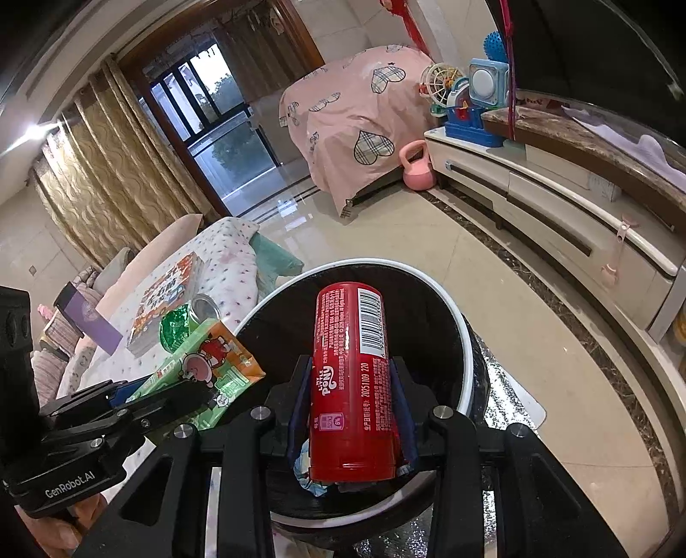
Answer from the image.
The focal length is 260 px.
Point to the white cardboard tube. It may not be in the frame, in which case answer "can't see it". can't see it
Find the difference in distance from the camera, the surface at [393, 108] versus the red snack tube at [352, 378]. It may not be in the frame, in which case answer "can't see it". 94.6 centimetres
